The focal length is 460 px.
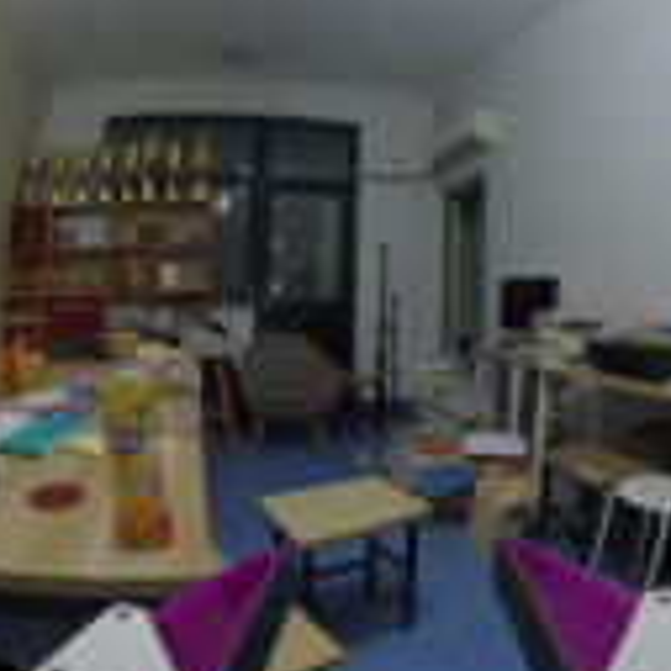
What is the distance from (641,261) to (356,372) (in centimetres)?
278.3

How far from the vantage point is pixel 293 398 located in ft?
9.983

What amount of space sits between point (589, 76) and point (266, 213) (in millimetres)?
2781

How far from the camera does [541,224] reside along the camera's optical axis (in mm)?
2730

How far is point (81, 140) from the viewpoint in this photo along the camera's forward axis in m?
3.371

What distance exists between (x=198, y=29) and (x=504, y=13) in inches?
87.57

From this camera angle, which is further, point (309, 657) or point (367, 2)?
point (367, 2)

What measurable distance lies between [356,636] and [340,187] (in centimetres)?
367.1

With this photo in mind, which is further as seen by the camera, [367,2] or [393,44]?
[393,44]

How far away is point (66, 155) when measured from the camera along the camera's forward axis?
3.217 m

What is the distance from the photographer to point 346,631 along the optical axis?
1.267 metres

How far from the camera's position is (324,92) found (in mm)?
3925

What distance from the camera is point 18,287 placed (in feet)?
10.314

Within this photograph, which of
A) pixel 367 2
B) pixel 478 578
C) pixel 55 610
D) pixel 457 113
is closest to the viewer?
pixel 55 610

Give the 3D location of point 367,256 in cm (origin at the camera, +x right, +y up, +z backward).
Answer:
(27.8, 72.8, -418.8)

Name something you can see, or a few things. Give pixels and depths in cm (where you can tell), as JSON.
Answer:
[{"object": "white stool", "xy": [657, 509]}, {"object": "low wooden table", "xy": [346, 520], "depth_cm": 114.1}, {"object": "round table", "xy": [2, 530]}, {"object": "bottle", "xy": [118, 404], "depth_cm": 40.8}, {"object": "orange-filled cup", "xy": [145, 504], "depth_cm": 42.2}]

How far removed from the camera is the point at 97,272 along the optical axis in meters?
3.427

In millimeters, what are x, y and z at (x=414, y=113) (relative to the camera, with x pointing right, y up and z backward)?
(725, 2222, -4185)
